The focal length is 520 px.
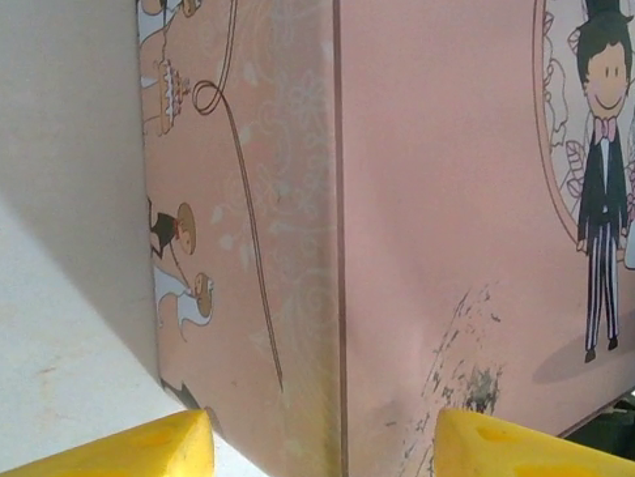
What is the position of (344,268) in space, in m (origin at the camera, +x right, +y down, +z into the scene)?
(0.004, 0.004, 0.077)

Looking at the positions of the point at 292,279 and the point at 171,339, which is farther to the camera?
the point at 171,339

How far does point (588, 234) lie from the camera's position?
12.7 cm

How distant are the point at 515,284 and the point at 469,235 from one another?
0.065 ft

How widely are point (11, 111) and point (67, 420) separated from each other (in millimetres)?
82

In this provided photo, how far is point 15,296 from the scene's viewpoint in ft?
0.422

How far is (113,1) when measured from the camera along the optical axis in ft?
0.451

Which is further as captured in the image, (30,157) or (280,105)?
(30,157)

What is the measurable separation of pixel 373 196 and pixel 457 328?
0.033 m

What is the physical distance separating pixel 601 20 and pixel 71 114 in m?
0.135

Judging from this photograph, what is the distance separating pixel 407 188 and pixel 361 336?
2.5cm

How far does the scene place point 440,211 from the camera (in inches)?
3.56

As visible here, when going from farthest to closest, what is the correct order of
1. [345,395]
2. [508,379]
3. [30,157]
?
[30,157]
[508,379]
[345,395]

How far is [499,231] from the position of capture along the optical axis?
0.102m

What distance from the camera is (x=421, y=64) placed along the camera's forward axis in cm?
8.5

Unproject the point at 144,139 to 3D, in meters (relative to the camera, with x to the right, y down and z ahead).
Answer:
(-0.049, -0.028, 0.144)

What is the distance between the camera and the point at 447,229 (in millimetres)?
92

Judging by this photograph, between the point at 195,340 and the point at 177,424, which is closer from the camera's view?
the point at 177,424

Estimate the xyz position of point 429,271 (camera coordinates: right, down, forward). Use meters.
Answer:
(0.019, 0.006, 0.089)

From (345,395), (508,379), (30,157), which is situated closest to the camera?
(345,395)

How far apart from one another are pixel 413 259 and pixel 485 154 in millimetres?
28

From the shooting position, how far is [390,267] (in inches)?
3.27

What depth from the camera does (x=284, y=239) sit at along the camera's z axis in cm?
8.3
